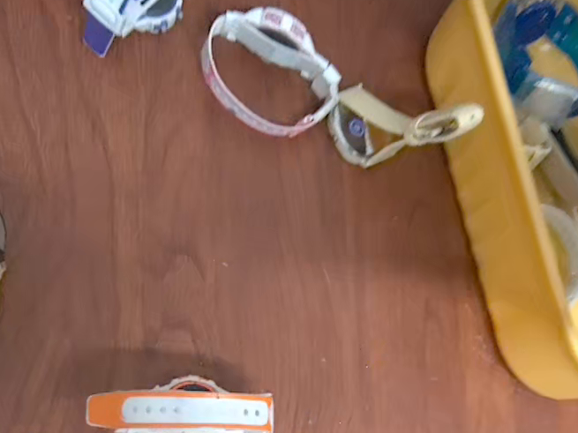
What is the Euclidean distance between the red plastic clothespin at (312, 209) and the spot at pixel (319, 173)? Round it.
The camera can't see the red plastic clothespin from here.
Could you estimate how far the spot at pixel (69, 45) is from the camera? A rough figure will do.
304 mm.
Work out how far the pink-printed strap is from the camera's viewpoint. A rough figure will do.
336 mm.
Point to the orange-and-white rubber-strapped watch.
(183, 414)
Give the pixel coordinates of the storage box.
(493, 263)
